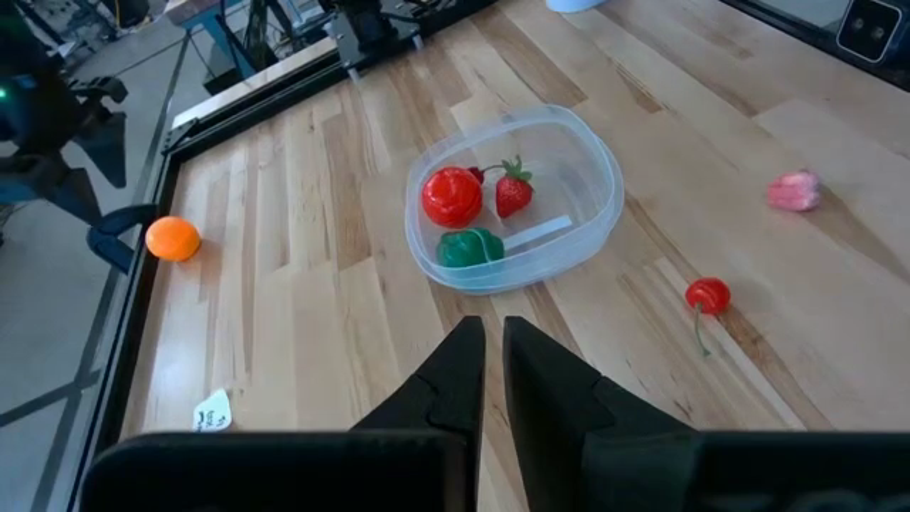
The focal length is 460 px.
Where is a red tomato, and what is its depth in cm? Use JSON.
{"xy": [452, 192], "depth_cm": 39.6}
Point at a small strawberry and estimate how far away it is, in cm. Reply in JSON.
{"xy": [514, 187], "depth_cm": 39.5}
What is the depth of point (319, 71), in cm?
71.7
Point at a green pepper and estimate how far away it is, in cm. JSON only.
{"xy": [469, 248], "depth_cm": 35.7}
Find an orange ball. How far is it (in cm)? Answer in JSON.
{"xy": [172, 235], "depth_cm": 51.8}
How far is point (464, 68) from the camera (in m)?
0.59
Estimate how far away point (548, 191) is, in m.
0.41
